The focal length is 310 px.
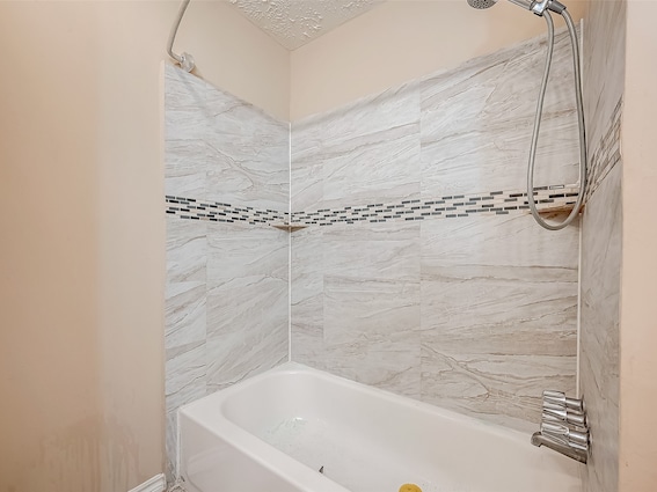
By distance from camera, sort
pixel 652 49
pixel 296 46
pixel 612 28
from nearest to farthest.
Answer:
pixel 652 49, pixel 612 28, pixel 296 46

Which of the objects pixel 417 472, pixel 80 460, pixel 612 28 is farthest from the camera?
pixel 417 472

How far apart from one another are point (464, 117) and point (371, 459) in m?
1.57

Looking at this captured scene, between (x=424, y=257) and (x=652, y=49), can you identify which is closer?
(x=652, y=49)

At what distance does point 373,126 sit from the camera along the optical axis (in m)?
1.55

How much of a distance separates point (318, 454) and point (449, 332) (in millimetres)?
847

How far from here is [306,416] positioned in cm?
169

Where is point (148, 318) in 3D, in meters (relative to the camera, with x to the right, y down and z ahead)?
(-0.73, 0.30, 1.25)

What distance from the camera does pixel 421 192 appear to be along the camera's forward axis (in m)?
1.41

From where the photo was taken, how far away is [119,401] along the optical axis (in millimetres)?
1161

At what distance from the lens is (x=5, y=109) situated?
901mm

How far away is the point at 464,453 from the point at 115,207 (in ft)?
5.44

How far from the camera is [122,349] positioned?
3.83ft

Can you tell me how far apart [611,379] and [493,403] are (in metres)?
0.85

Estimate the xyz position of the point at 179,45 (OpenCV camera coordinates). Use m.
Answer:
(-0.65, -0.87, 1.33)

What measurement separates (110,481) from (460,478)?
133 cm

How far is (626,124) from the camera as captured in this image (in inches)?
18.2

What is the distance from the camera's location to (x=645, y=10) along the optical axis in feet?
1.47

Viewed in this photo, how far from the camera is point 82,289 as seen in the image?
3.46 ft

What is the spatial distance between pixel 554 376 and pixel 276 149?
166cm

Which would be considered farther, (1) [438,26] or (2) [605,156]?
(1) [438,26]

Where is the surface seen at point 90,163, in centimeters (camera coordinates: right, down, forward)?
(-82, -29, 106)

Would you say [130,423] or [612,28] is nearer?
[612,28]
